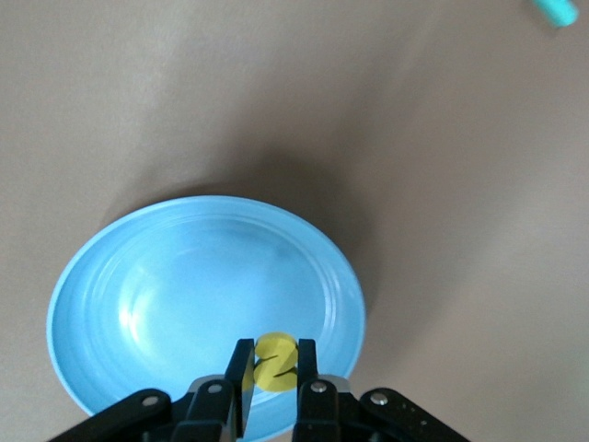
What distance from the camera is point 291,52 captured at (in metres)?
0.199

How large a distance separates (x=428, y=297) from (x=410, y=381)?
82 mm

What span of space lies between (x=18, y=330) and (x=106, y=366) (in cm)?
6.0

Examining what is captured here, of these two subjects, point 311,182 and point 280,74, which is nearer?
point 280,74

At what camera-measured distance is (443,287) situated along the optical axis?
27.2cm

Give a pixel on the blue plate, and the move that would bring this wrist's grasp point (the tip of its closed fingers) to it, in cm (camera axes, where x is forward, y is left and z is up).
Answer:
(138, 294), offset (6.2, 9.1, 1.8)

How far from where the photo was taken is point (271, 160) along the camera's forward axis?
0.218 meters

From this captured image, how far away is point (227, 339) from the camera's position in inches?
9.78

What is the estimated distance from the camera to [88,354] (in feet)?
0.746

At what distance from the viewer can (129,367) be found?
24.1 cm

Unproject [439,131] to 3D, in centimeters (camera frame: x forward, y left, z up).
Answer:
(22.9, -9.2, 6.0)

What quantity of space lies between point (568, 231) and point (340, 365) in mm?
204

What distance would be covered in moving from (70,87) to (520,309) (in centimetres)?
35.4

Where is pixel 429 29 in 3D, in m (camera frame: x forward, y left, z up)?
(0.207, -0.077, 0.114)

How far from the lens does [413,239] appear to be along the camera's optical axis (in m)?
0.253

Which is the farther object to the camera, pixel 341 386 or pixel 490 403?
pixel 490 403

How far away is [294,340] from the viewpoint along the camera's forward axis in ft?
0.503

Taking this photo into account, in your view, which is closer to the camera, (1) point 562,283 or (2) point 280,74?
(2) point 280,74
